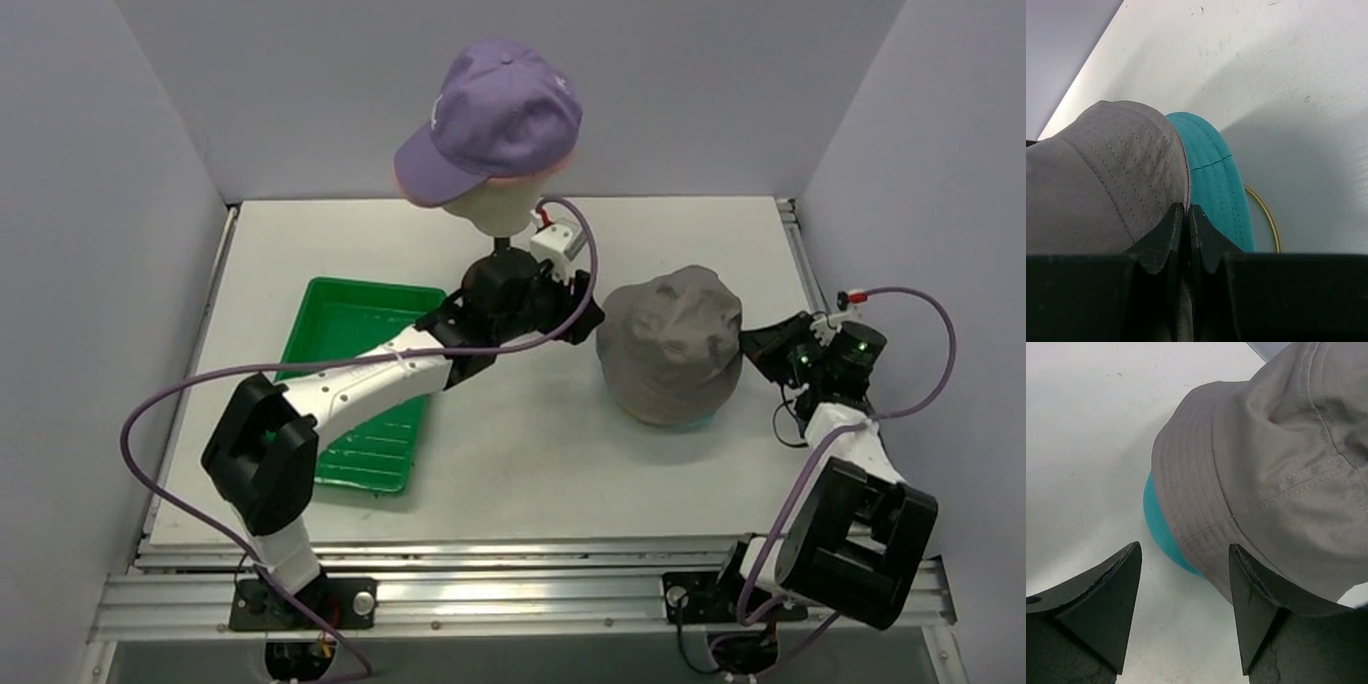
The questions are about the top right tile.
* **point-to-point distance the surface at x=1218, y=42–the surface at x=1220, y=154:** 7.4 inches
* **distance camera to the surface at x=1059, y=130:** 29.1 inches
* **the surface at x=1285, y=161 camera depth:** 9.8 inches
* **point-to-point distance the surface at x=1227, y=11–the surface at x=1059, y=130:** 23.4 inches
* **camera range gap the surface at x=1218, y=42 over the surface at x=1263, y=192:** 2.1 inches
* **viewer distance to the surface at x=1227, y=11:** 12.1 inches
* **the surface at x=1193, y=222 depth value:** 4.4 inches
